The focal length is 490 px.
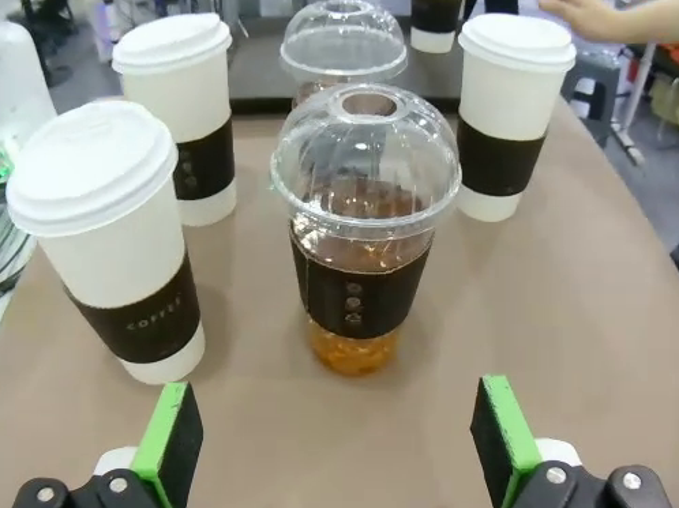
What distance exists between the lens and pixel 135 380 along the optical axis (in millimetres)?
310

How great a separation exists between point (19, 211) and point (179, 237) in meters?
0.089

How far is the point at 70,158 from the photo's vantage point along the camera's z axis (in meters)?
0.203

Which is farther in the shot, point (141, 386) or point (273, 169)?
point (141, 386)

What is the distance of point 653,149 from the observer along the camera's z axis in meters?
2.191

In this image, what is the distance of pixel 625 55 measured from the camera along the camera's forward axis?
225.6 centimetres

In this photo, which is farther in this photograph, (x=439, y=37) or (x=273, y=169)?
(x=439, y=37)

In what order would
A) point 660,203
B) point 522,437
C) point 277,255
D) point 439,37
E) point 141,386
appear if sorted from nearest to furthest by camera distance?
point 522,437 → point 141,386 → point 277,255 → point 439,37 → point 660,203

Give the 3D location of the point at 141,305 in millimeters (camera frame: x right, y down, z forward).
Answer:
(-105, 27, 245)

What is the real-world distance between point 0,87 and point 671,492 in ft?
2.929

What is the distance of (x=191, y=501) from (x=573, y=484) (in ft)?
0.769

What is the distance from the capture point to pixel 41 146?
0.210 m

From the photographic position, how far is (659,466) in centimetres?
25.4

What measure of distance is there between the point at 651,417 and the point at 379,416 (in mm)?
191

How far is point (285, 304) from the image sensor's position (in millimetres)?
357

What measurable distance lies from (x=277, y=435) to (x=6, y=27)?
2.254 feet

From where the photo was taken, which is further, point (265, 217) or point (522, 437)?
point (265, 217)

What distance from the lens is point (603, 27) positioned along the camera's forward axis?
1.620 ft

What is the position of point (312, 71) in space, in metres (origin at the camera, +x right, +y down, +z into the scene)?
(-0.017, -0.119, 0.307)

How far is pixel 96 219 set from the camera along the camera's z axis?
7.50 inches

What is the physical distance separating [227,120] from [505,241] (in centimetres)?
24.9

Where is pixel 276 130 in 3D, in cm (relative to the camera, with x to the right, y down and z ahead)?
(-7.0, -13.6, 52.7)

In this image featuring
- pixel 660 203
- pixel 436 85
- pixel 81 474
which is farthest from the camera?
pixel 660 203
